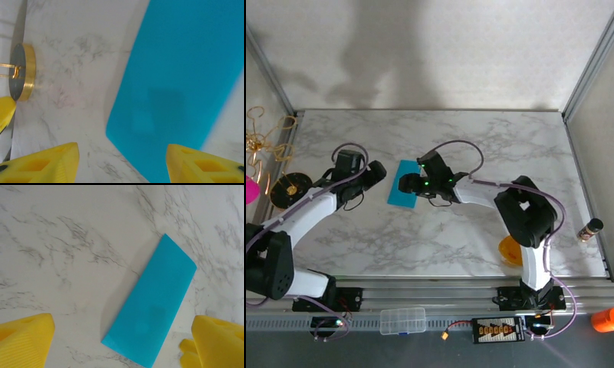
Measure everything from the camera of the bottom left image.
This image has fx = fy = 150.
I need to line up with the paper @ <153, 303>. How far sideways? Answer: 4.6 centimeters to the right
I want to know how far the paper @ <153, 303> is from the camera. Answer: About 23.4 centimeters
